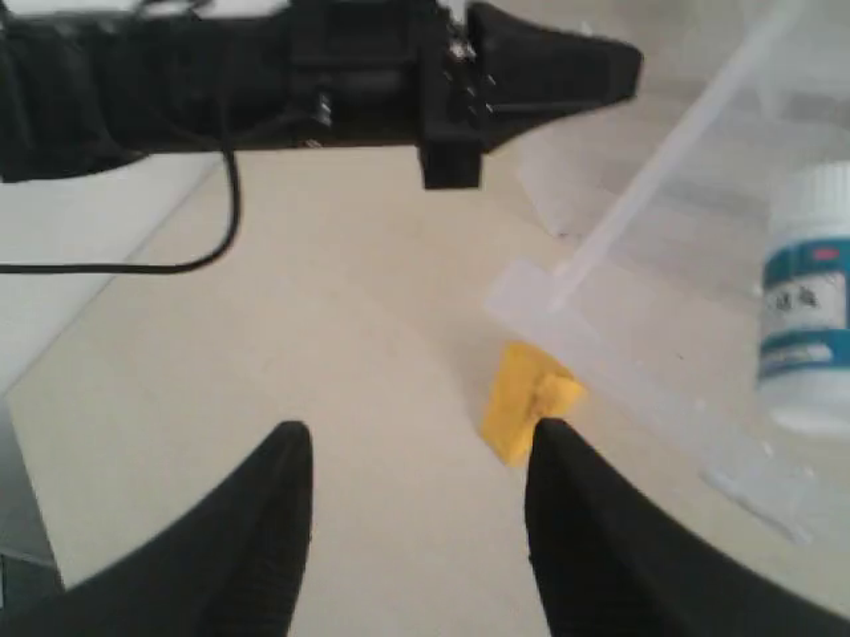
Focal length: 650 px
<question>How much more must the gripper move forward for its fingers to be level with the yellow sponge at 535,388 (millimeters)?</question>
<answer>231 millimeters</answer>
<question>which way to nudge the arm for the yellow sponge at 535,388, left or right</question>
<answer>Right</answer>
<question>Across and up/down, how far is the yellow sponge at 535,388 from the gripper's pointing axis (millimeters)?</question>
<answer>Right 68 millimeters / down 111 millimeters</answer>
